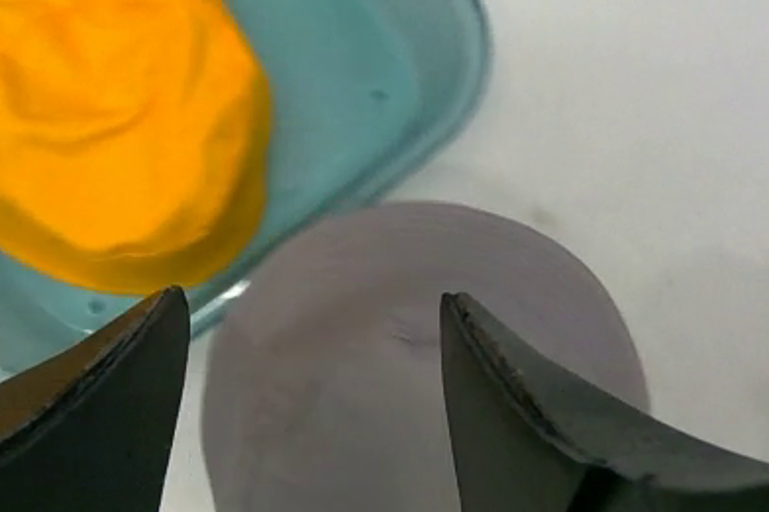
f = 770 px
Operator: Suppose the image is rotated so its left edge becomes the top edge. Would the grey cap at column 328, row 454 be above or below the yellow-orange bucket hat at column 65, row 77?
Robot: below
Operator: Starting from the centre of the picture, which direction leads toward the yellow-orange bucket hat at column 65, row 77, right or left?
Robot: left
